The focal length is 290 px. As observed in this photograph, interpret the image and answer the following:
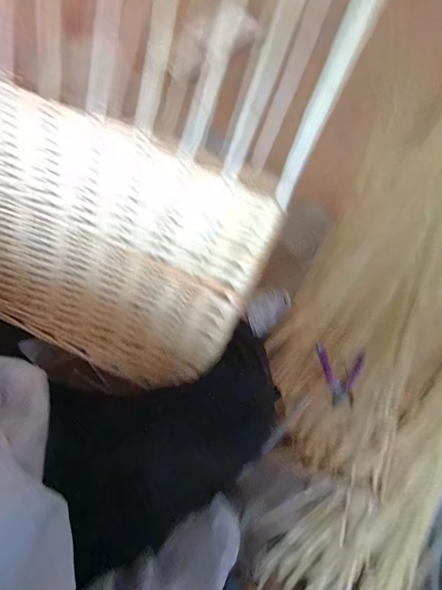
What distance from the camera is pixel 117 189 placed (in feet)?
1.088

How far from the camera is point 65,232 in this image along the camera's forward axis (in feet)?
1.239

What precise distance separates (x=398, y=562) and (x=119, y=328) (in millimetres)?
679

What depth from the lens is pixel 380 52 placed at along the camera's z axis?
3.302 ft

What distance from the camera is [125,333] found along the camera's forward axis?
16.29 inches

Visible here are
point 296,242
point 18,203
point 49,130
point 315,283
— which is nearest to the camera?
point 49,130

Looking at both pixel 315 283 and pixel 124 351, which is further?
pixel 315 283

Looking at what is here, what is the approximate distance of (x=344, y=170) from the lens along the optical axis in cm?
100.9

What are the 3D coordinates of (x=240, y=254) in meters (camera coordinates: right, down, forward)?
(0.021, -0.044, 0.319)

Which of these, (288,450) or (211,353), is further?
(288,450)

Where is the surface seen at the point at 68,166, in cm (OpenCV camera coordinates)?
(-17.5, -14.7, 33.8)

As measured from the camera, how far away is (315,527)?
0.607 metres

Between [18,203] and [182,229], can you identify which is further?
[18,203]

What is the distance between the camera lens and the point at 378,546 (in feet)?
1.877

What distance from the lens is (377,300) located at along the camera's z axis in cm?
76.2

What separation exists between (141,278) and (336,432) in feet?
1.852

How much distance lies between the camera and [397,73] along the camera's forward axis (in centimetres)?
101.3

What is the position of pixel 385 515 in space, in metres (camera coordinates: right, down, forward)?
(0.326, 0.438, 0.584)

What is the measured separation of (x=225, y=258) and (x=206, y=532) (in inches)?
15.99

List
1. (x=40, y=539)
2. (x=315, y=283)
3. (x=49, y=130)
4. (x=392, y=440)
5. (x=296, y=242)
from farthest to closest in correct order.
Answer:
1. (x=296, y=242)
2. (x=315, y=283)
3. (x=392, y=440)
4. (x=49, y=130)
5. (x=40, y=539)

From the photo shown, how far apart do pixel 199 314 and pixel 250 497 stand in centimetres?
49.0

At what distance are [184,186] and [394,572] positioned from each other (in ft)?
2.538
